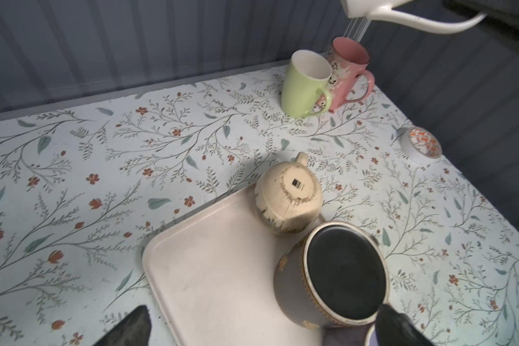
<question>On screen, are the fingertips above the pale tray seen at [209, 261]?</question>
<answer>No.</answer>
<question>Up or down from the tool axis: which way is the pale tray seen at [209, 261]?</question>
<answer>Move the gripper down.</answer>
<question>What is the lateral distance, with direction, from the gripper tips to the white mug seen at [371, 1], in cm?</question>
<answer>Approximately 8.3 cm to the right.</answer>
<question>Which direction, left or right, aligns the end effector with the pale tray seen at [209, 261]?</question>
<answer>Left, that's it.</answer>
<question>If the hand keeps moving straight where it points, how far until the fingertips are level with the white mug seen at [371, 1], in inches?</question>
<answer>Around 5.9 in to go.</answer>
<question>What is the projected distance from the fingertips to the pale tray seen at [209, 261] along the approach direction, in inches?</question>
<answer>Estimated 7.1 in.</answer>
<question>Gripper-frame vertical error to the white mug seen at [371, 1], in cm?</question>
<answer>It's 12.8 cm up in the gripper's frame.</answer>
